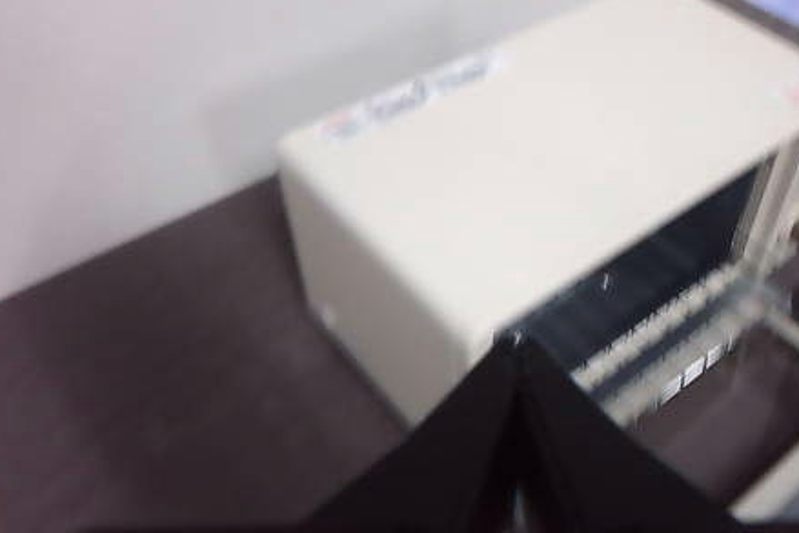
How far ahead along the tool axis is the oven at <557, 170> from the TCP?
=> Close to 37.9 cm.
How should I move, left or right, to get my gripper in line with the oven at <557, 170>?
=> The answer is right.
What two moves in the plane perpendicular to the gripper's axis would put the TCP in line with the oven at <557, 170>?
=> Move the gripper 2.5 cm right and 9.0 cm down.
